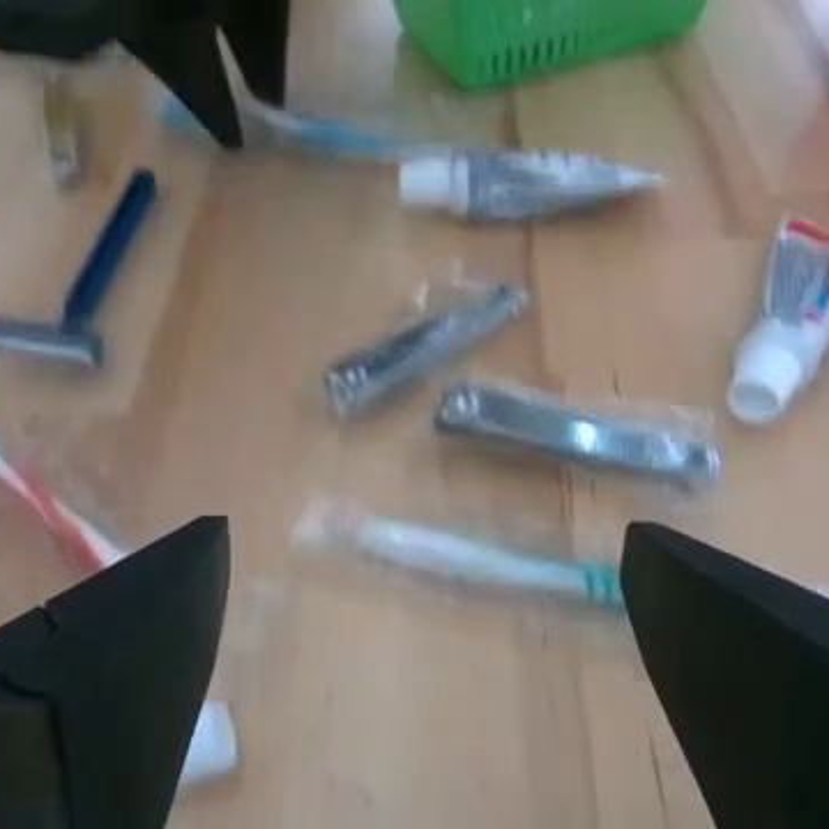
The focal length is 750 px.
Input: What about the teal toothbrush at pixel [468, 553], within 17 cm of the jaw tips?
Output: yes
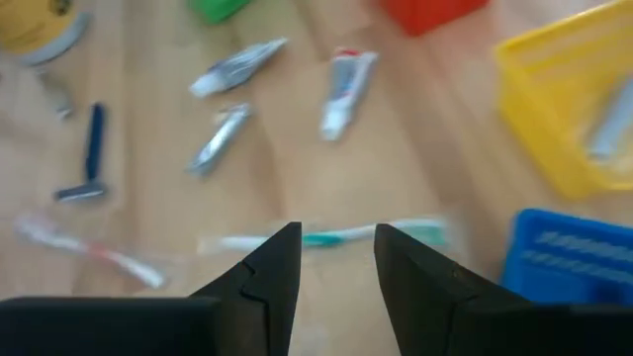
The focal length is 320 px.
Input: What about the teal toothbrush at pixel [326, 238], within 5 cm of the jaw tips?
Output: no
